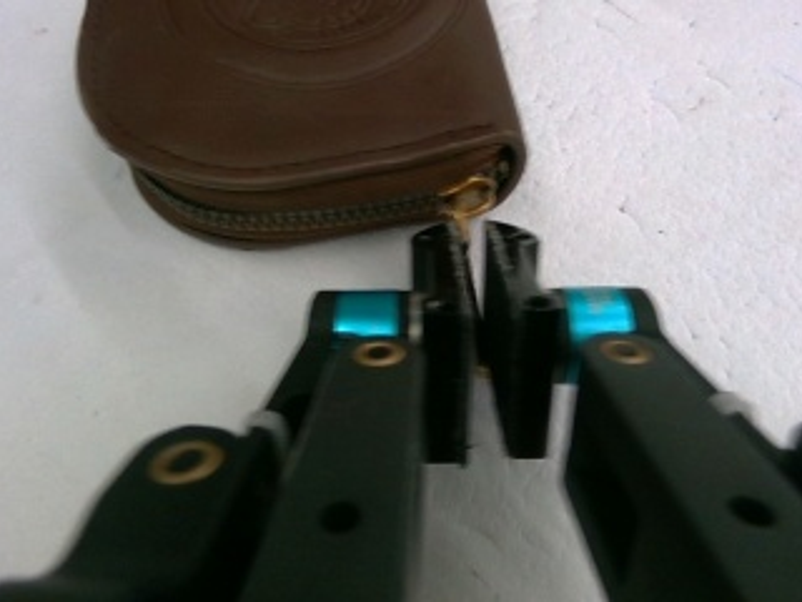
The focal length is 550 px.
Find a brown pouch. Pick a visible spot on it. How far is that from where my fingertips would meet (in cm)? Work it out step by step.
Where the fingertips would meet: at (468, 332), depth: about 11.2 cm
Brown pouch: at (307, 119), depth: about 9.6 cm
Ahead = object depth - fingertip depth = 9.6 - 11.2 = -1.6 cm
Right of the fingertips: about -3.0 cm
Down from the fingertips: about -3.9 cm
Straight-line distance = sqrt(ahead^2 + right^2 + down^2) = sqrt((-1.6)^2 + (-3.0)^2 + (-3.9)^2) = 5.2 cm
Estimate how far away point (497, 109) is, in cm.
10.0
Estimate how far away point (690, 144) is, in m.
0.135
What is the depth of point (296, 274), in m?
0.113
